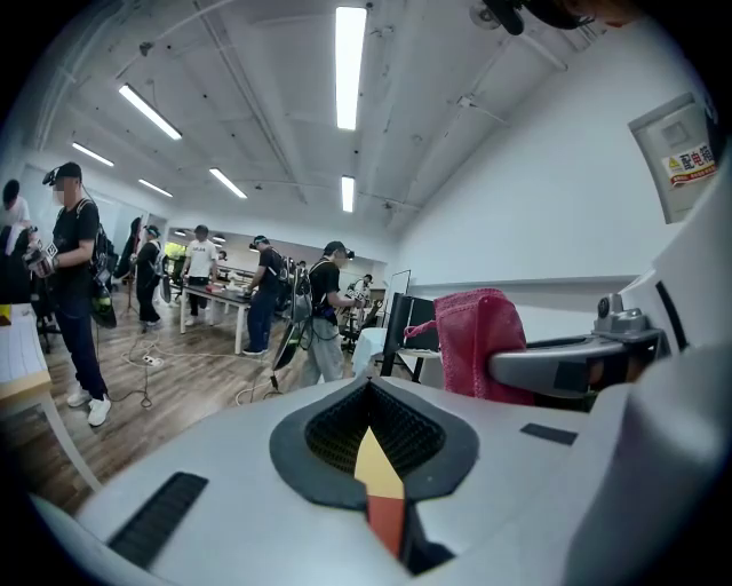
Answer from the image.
Which of these is closer to the viewer: the cloth at (483, 339) or the spot at pixel (370, 337)?
Answer: cloth at (483, 339)
Compare the depth of the spot at pixel (336, 361) and the spot at pixel (367, 183). Which is farther?
Answer: spot at pixel (367, 183)
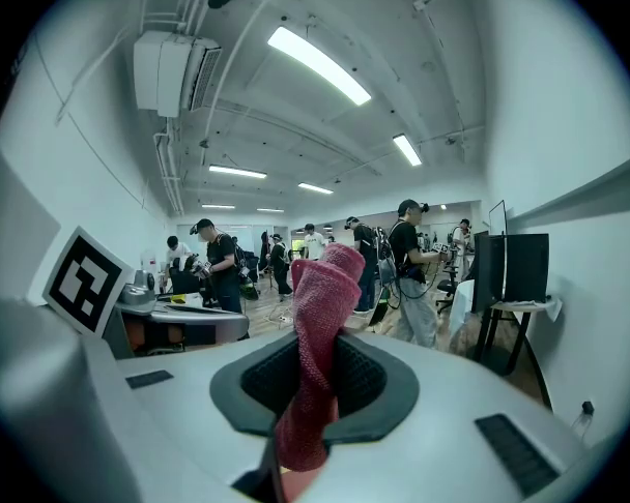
Which of these is closer to the viewer: the spot at pixel (451, 210) or the spot at pixel (331, 167)?
Answer: spot at pixel (451, 210)
Compare the depth of the spot at pixel (366, 319) and the cloth at (316, 328). Which is farther?
Answer: spot at pixel (366, 319)
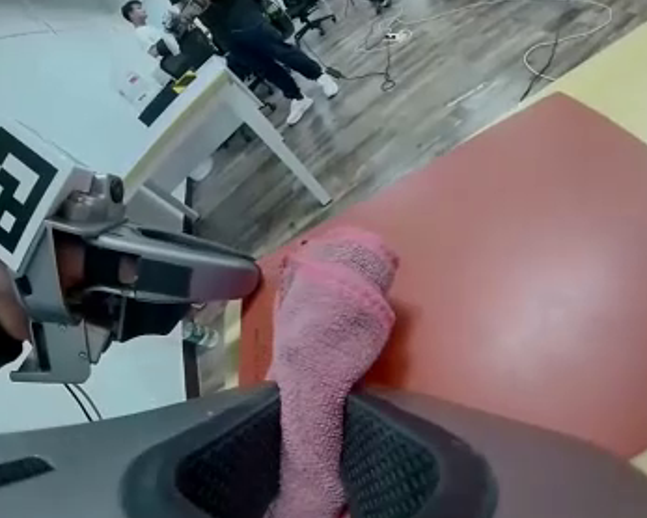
Which of these is closer to the viewer: the spot at pixel (211, 58) or the cover at (565, 271)?
Answer: cover at (565, 271)
Compare the depth of the spot at pixel (90, 187) and the cloth at (327, 327). Which is farther?
Answer: spot at pixel (90, 187)
